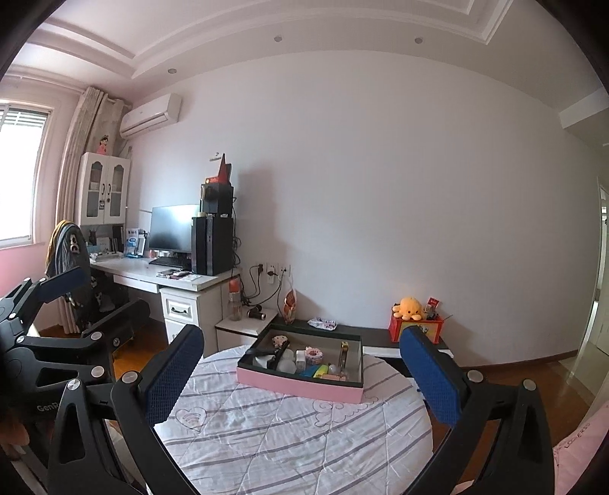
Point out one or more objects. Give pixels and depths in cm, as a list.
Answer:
- black computer tower [211,246]: 136.7 cm
- black monitor [171,229]: 164.0 cm
- low dark cabinet [373,335]: 143.4 cm
- striped quilted cloth [289,430]: 34.9 cm
- yellow plush octopus [409,308]: 129.1 cm
- white desk [178,284]: 121.8 cm

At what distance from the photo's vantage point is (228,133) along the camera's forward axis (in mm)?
1627

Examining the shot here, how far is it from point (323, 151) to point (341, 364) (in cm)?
139.0

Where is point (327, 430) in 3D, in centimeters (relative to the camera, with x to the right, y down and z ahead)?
(5.2, 31.5, 35.1)

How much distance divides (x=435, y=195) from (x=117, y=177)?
112.66 inches

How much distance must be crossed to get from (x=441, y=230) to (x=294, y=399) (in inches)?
56.61

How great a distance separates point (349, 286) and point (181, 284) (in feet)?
3.50

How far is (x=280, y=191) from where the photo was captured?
1588 mm

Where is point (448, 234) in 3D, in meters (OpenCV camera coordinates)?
(1.012, -0.180, 1.371)

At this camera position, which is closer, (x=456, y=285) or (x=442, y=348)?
(x=442, y=348)

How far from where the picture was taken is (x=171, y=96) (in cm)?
153.0

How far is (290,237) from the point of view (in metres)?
1.61

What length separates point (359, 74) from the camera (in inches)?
53.13

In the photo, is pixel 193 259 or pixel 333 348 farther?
pixel 193 259

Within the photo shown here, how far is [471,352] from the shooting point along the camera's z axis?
4.579 feet

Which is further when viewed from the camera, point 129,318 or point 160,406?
point 129,318

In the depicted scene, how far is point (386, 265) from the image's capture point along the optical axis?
1489 mm

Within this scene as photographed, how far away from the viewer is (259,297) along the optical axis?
1687mm
